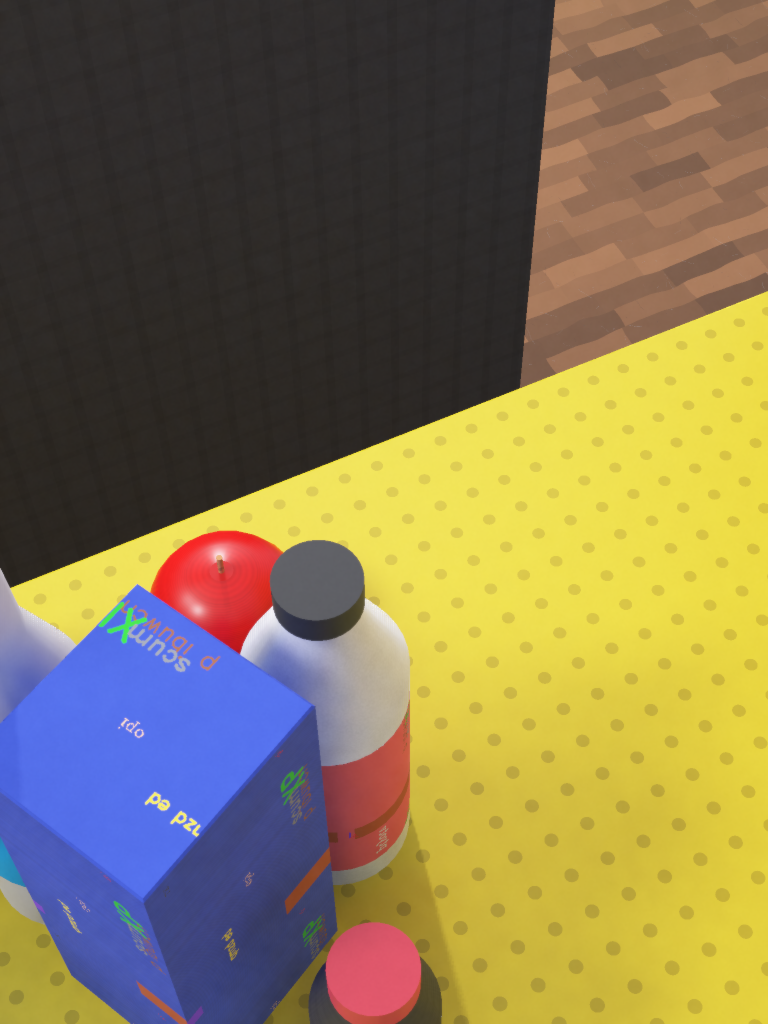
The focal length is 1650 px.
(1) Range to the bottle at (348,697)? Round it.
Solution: 54 centimeters
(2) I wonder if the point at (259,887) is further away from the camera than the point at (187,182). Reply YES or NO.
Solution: NO
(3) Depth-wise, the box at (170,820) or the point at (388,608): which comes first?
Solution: the box at (170,820)
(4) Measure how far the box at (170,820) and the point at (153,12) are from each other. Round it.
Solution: 55 centimeters
